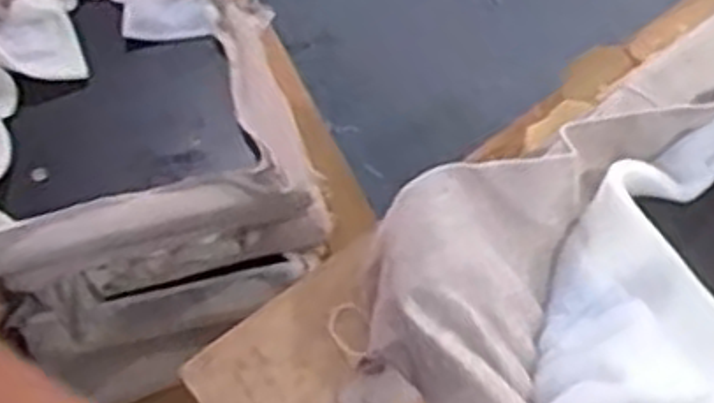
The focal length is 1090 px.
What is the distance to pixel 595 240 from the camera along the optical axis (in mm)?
694

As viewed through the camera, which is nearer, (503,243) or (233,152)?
(503,243)

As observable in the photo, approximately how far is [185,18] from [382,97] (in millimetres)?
676

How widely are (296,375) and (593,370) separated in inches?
9.11

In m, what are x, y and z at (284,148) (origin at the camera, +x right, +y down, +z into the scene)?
(-0.107, -0.077, 1.593)

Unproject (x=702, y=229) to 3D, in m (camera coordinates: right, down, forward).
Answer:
(0.239, 0.020, 0.746)

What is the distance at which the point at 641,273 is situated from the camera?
68.5 cm

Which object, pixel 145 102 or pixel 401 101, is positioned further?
pixel 401 101

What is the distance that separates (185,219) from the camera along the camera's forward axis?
1.541m

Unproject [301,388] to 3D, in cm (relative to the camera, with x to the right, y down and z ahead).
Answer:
(-3.9, 13.1, 76.8)

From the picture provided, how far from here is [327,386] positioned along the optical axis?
0.764 m

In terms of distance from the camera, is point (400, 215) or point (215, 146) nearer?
point (400, 215)

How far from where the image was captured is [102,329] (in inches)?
68.36

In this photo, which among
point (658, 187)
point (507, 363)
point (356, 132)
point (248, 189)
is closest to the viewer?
point (507, 363)

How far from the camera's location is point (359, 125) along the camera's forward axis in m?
2.237

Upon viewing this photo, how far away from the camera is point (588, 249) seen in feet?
2.273

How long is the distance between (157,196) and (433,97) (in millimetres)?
879

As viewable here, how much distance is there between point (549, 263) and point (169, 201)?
0.906 metres

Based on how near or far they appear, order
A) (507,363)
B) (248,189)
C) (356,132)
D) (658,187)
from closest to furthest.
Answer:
(507,363), (658,187), (248,189), (356,132)

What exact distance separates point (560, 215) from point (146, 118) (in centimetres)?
103.1

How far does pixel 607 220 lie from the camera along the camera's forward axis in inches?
27.31

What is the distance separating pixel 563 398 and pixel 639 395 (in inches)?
1.74

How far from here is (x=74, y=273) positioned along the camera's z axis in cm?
159.4
